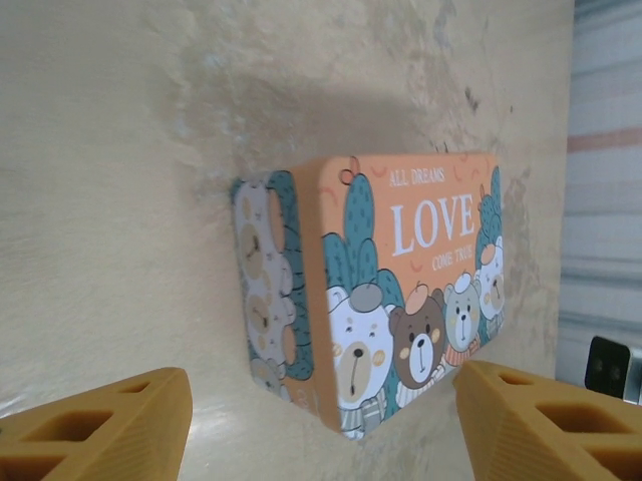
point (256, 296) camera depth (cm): 21.0
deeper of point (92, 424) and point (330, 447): point (330, 447)
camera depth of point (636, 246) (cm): 59.9
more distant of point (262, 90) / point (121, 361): point (262, 90)
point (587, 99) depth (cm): 64.8
